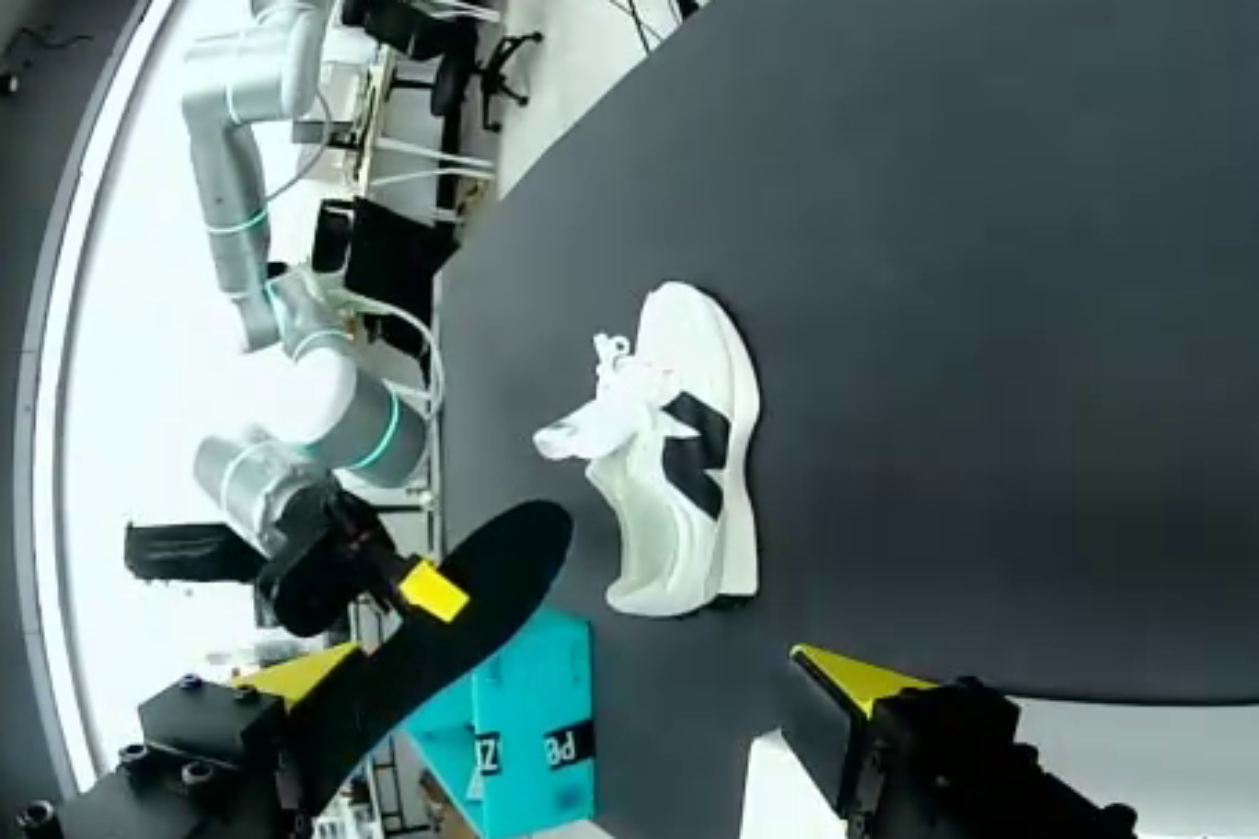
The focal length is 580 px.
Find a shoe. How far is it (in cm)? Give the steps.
Location: (661, 437)
Edge pixels: (539, 448), (746, 448)
Span in pixels = 746 - 539 = 207 px
Actual span ~ 17.2 cm
Depth = focal length * actual span / span in pixels = 580 * 17.2 / 207 = 48.2 cm
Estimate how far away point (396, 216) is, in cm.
244.4
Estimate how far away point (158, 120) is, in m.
2.73
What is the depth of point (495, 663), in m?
0.63
